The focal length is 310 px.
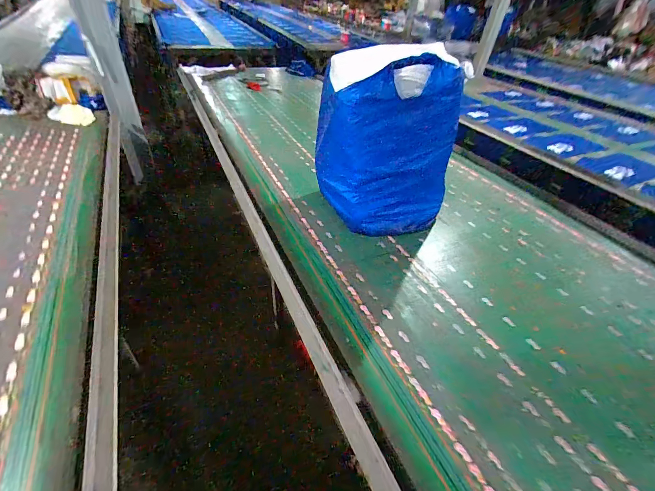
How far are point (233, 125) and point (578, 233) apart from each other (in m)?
2.009

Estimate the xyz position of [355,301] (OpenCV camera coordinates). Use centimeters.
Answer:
(8.2, 16.2, 89.7)

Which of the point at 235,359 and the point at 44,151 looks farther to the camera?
the point at 44,151

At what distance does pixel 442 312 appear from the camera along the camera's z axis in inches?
34.18

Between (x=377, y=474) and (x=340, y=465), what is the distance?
0.248 ft

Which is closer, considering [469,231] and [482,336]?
[482,336]

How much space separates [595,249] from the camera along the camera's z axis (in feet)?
4.028

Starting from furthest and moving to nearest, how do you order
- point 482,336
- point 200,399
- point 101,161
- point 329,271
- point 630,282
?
point 101,161 > point 630,282 > point 329,271 > point 482,336 > point 200,399

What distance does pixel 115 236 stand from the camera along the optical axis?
3.450 ft

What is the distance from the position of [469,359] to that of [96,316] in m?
0.938

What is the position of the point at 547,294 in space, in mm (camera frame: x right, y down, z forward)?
(720, 161, 1009)

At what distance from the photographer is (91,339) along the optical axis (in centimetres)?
72.5

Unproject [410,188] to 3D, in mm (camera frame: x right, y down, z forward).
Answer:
(288, -198, 1066)

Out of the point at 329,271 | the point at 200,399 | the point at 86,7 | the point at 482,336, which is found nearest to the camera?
the point at 200,399

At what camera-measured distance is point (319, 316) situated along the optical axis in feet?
2.727

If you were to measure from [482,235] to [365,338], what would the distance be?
71.6 cm

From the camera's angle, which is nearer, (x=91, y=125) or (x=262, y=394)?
(x=262, y=394)

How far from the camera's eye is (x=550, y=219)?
1324 mm

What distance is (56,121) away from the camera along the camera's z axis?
177.1 cm

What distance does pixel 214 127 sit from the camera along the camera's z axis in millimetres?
2077

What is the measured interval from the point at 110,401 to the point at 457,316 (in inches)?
33.71

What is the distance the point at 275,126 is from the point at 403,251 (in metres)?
1.472

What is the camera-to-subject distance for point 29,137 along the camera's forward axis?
164.9 centimetres
